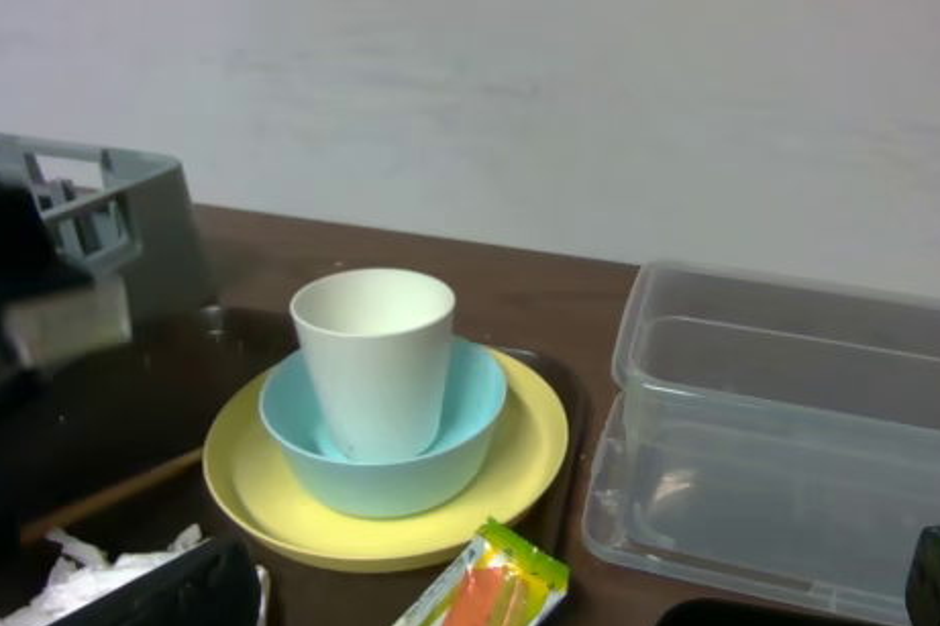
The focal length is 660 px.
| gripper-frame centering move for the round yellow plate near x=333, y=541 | 10.9cm to the left; 13.4cm down |
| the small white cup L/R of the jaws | Left |
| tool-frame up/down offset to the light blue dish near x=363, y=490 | 11.3cm down |
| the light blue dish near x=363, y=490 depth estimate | 30.1cm |
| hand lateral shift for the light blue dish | 9.4cm to the left |
